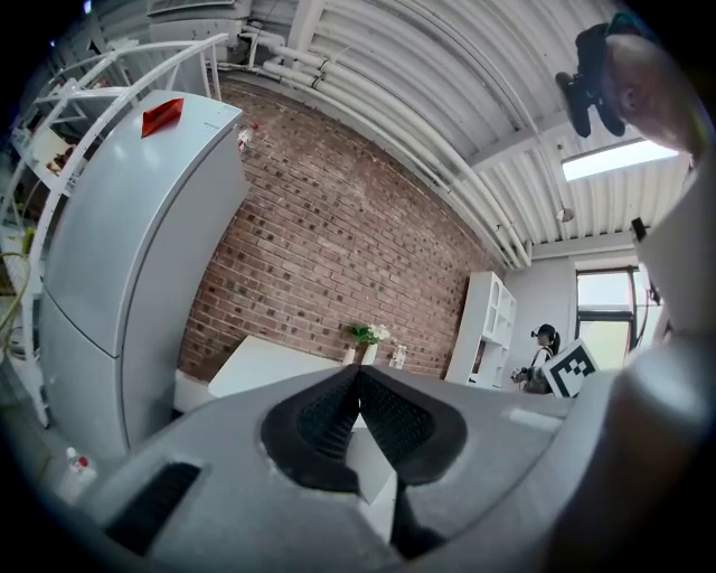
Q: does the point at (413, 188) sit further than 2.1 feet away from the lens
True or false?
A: True.
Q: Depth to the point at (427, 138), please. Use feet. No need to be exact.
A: 4 feet.
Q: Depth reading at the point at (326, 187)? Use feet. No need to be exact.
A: 4 feet.
